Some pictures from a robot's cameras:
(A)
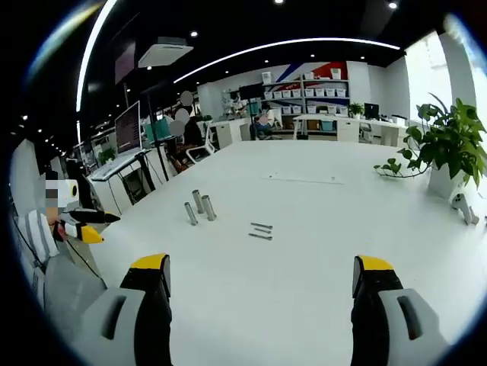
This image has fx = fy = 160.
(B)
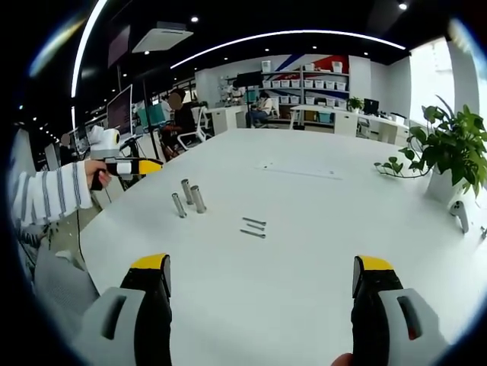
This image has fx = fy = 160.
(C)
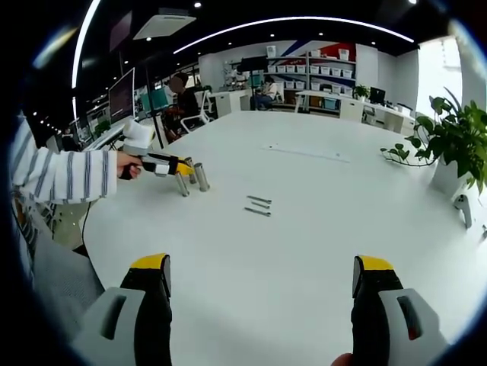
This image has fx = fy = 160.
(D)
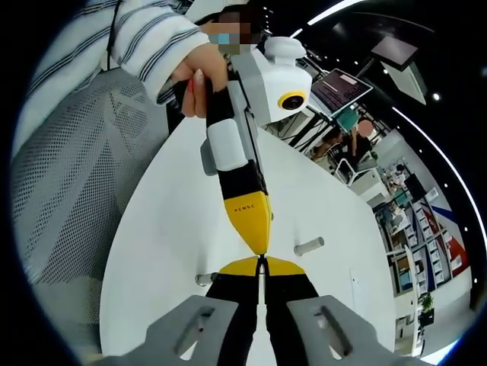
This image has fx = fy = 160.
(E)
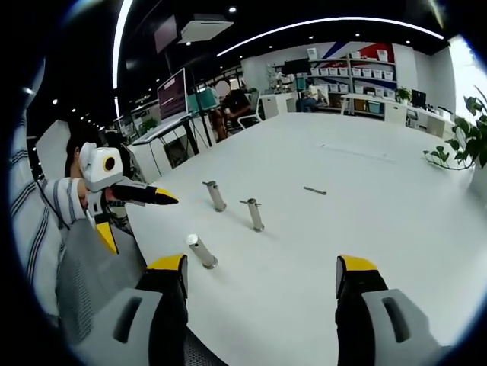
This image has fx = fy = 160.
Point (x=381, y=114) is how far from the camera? Roughly 322.2cm.
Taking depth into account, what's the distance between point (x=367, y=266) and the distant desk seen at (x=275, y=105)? About 368.9cm apart.
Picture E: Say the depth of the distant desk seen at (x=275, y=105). Roughly 324.1cm.
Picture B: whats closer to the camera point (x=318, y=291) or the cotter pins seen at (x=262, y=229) Pretty sure it's point (x=318, y=291).
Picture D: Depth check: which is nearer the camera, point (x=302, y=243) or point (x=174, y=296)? Should be point (x=174, y=296).
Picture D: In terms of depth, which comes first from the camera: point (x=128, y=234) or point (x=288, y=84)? Point (x=288, y=84) sits closer.
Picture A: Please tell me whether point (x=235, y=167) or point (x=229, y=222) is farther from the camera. Point (x=235, y=167) lies farther out.
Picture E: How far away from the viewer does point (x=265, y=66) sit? Looks like 489.6cm.
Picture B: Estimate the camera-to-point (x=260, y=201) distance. I'd estimate 38.3cm.
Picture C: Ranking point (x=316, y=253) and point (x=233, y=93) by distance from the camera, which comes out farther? Point (x=233, y=93), it's more distant.
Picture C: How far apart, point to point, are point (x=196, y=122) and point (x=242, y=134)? Estimated: 175.6cm.
